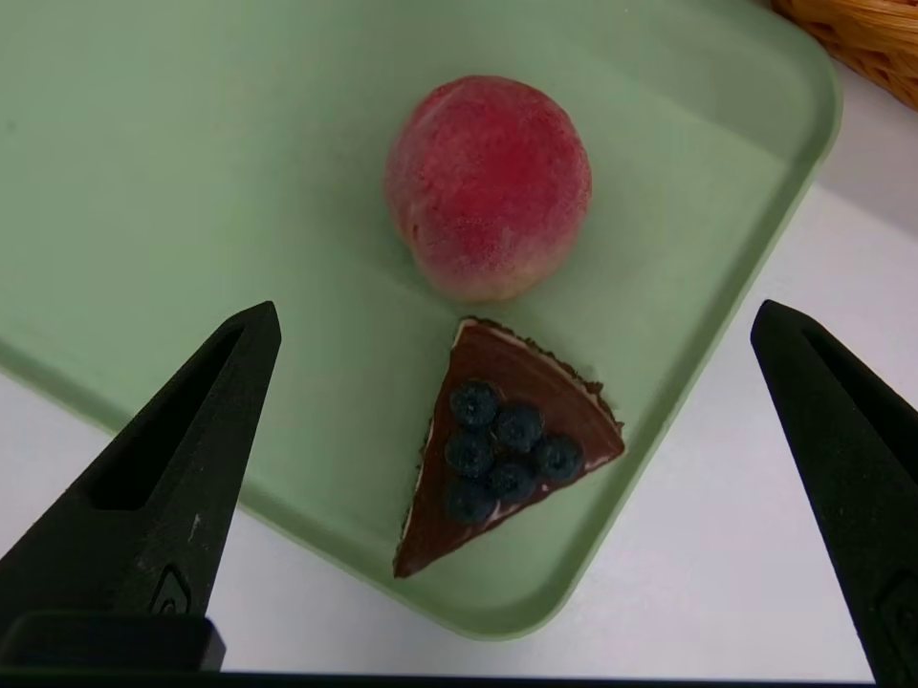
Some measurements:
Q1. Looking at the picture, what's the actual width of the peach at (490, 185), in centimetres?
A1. roughly 6.4 cm

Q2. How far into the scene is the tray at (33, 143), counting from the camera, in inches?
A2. roughly 9.9 in

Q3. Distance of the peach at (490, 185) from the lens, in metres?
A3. roughly 0.177 m

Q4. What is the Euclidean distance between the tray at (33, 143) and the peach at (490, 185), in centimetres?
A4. roughly 20.2 cm

